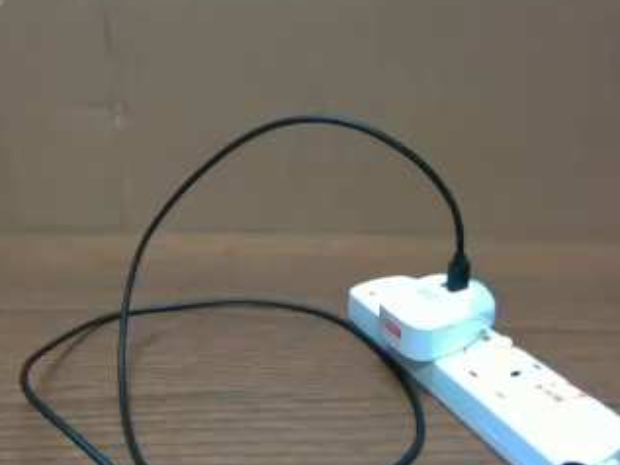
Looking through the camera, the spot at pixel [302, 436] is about 14.5 inches away.
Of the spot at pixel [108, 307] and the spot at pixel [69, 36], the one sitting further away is the spot at pixel [69, 36].
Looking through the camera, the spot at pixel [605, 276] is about 22.4 inches away.
